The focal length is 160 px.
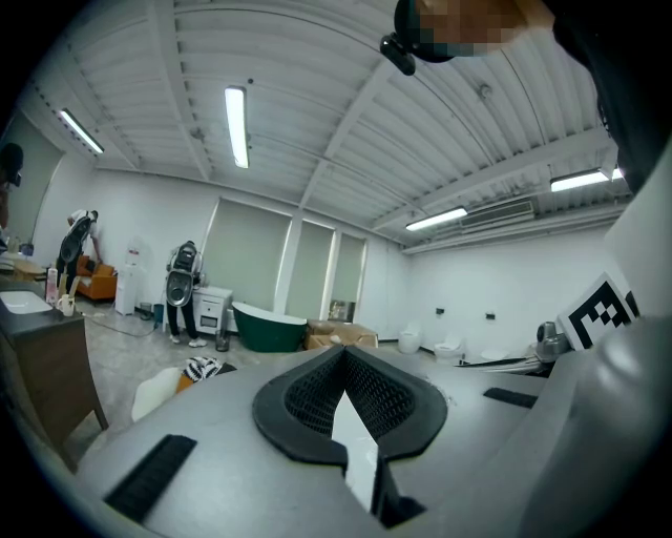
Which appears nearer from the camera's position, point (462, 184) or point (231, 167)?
point (462, 184)

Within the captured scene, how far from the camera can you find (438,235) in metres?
3.199

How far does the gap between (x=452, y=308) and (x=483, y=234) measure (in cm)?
159.5

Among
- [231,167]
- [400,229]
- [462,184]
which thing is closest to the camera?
[462,184]

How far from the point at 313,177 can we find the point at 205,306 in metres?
2.442

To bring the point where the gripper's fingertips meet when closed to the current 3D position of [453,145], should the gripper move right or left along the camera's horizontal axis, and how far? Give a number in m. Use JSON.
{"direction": "right", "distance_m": 1.221}

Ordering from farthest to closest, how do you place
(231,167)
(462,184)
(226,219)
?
(226,219) → (231,167) → (462,184)

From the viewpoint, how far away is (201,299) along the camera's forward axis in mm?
1850

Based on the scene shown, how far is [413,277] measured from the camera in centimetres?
397.0

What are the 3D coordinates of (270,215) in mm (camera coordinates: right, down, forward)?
(-1357, -1031, 2915)

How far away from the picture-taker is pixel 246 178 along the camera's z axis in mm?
2396

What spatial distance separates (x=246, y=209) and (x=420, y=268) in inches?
165.72

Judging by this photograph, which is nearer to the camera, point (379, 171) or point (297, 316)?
point (379, 171)

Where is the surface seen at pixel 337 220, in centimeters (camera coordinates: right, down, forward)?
(-3.2, -107.0, 345.8)

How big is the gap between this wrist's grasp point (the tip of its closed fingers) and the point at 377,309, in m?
3.744

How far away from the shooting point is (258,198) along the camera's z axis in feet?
9.188

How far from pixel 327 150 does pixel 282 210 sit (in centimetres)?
173.5

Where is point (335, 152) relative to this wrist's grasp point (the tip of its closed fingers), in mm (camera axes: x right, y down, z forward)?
(-53, -1502, 1630)

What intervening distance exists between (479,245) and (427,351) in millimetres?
2527

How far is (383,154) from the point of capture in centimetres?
164.3

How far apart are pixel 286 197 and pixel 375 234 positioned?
2.221 meters

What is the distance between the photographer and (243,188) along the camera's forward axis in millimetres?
2426

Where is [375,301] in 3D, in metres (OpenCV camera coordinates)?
(0.852, 0.777, 3.624)

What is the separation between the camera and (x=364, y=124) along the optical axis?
128.2 cm

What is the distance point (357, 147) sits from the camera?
160.5 cm

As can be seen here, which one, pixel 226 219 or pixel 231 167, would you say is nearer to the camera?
pixel 231 167

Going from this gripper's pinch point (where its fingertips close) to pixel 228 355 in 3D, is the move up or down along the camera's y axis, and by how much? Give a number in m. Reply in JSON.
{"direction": "down", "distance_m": 1.094}
